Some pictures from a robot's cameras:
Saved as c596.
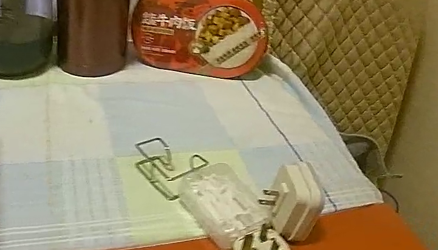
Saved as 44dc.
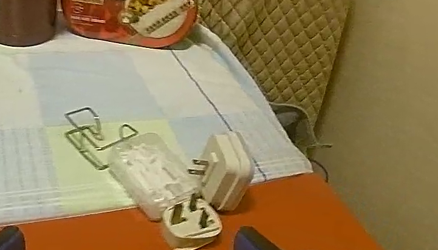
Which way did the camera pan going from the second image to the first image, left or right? left
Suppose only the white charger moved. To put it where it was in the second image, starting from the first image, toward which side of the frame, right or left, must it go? left
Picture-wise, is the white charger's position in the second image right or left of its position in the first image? left
